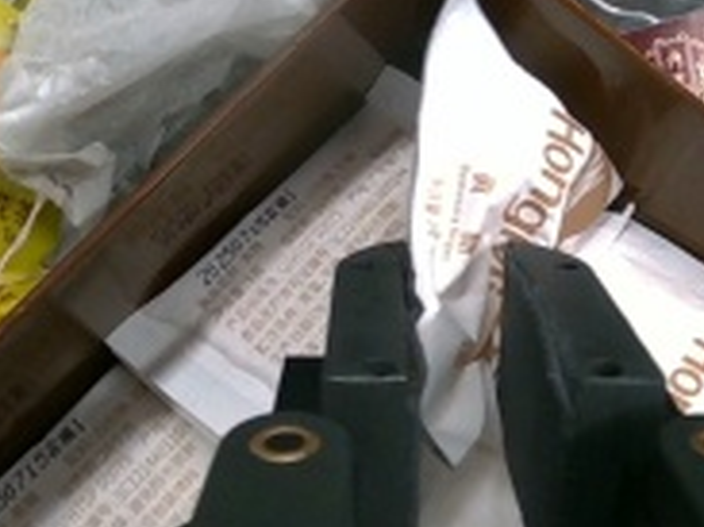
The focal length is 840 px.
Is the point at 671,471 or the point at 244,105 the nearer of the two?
the point at 671,471

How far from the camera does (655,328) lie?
0.12 m

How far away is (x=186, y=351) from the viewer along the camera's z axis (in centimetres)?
11.8

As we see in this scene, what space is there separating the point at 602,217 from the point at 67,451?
0.285 feet

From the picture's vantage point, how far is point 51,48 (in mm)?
98

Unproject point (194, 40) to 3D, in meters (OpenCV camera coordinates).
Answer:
(-0.019, -0.027, 0.103)

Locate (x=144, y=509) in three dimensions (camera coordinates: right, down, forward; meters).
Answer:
(-0.029, 0.035, 0.118)

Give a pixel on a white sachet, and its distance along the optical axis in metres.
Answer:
(502, 151), 0.103 metres

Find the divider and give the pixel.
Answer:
[194, 209]

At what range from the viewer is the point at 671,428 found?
0.07m

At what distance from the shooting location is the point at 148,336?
0.12 metres

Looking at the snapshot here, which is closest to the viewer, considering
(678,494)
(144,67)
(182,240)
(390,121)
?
(678,494)

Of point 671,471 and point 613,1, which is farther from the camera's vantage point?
point 613,1

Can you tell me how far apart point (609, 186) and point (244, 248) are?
57 millimetres

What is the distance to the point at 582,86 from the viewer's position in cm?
10.9

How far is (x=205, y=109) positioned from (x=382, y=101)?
0.04 metres

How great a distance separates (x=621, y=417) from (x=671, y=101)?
5.6 centimetres

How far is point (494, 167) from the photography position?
102 mm

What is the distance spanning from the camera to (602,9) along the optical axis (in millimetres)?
134
